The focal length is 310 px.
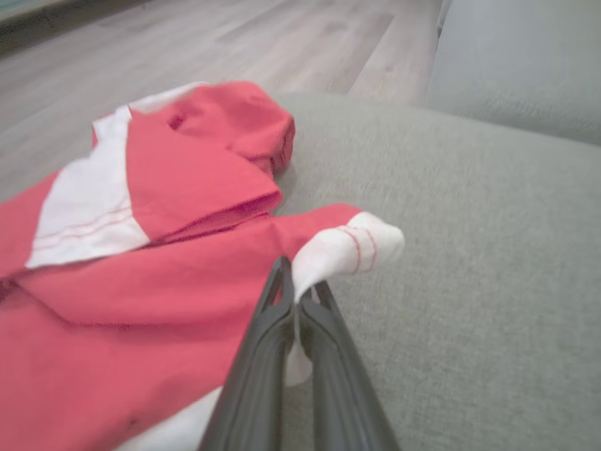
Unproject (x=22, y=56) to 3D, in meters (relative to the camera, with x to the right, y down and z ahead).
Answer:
(-1.266, -0.775, 1.330)

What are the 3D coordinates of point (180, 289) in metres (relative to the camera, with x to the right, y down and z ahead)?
(-0.046, 0.024, 0.115)

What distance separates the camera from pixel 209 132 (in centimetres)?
19.6

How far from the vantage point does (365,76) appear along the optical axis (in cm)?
124.1

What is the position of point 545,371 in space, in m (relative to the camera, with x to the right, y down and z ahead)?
(0.096, 0.057, 0.115)

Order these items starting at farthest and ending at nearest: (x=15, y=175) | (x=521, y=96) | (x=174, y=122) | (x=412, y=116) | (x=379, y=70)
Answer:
1. (x=379, y=70)
2. (x=15, y=175)
3. (x=521, y=96)
4. (x=412, y=116)
5. (x=174, y=122)

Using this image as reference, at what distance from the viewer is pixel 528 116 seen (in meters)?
0.381

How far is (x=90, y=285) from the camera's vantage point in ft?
0.370

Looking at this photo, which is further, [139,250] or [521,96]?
[521,96]

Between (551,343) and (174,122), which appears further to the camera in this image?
(174,122)

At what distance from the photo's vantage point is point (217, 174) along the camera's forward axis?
0.144 m

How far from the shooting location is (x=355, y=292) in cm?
14.1

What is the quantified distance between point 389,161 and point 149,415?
196 mm

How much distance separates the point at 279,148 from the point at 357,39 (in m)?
1.654

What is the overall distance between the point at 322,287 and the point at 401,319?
6.3 centimetres

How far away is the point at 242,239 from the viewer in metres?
0.117

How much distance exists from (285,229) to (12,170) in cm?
104.4

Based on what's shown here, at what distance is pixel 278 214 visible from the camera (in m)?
0.177

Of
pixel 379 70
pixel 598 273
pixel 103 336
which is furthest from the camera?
pixel 379 70

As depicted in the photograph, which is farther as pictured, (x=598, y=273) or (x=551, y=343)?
(x=598, y=273)

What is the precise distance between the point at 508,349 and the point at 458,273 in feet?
0.127

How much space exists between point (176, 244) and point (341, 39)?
5.629ft

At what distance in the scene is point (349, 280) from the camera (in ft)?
0.476
